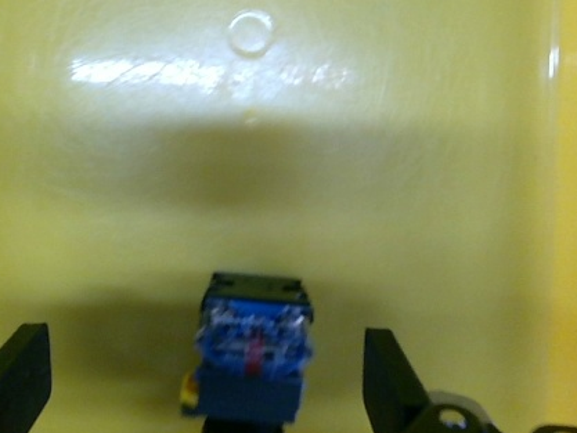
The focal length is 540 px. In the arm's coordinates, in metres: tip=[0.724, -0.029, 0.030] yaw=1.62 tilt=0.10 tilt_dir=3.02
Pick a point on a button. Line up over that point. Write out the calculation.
Button: at (251, 358)
Where the gripper would land: (212, 333)
Error right in the picture ~ 0.013 m
Error up in the picture ~ -0.008 m
Picture right, in the arm's axes = (cos(yaw), sin(yaw)) = (cos(1.62), sin(1.62)) = (-0.049, 0.999)
Picture up, in the arm's axes = (-sin(yaw), cos(yaw)) = (-0.999, -0.049)
Move = error right * picture right + error up * picture up = 0.013 * (-0.049, 0.999) + (-0.008) * (-0.999, -0.049) = (0.007, 0.013) m
Target = tip + move = (0.724, -0.029) + (0.007, 0.013) = (0.731, -0.016) m
Distance to move = sqrt(0.007**2 + 0.013**2) = 0.015 m
Lined up before the move (within 0.02 m)? 0.015 < 0.02, so yes
